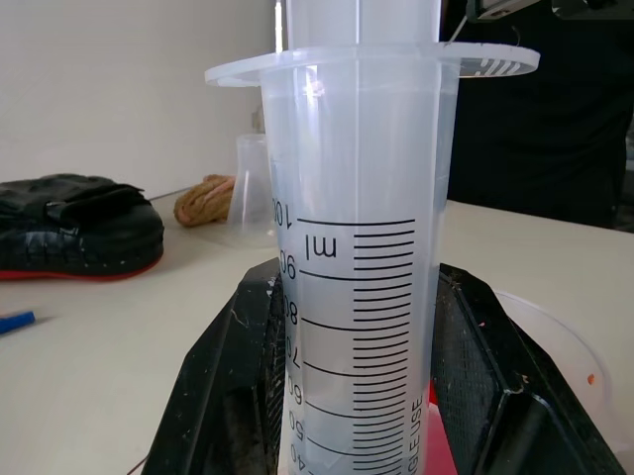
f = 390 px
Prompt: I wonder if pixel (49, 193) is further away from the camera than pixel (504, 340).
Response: yes

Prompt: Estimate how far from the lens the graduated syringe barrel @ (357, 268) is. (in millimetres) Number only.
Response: 72

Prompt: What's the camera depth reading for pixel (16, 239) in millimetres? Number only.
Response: 377

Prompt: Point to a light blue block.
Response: no light blue block in this image

